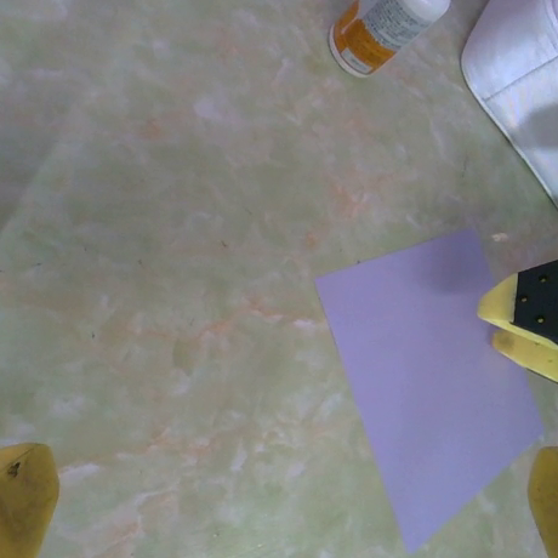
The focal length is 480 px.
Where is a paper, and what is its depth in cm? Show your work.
Location: (449, 413)
Endpoints: (395, 253), (477, 492)
Size in the image = sqrt((477 - 395)**2 + (492 - 253)**2) = 253 px
True size ~ 19.7 cm
Depth = focal length * true size / size in the image = 480 * 19.7 / 253 = 37.4 cm
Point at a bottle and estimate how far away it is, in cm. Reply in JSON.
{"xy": [374, 29], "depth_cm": 34.6}
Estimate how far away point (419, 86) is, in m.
0.435
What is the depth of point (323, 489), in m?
0.292
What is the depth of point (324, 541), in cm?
28.5
